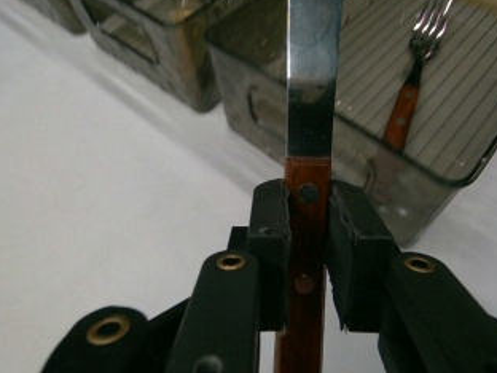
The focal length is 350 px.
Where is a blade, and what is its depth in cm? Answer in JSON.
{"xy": [314, 24], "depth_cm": 8.1}
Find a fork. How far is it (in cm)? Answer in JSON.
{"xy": [429, 29], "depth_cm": 28.9}
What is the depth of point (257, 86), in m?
0.184
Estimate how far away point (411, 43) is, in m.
0.284
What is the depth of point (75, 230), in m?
0.221
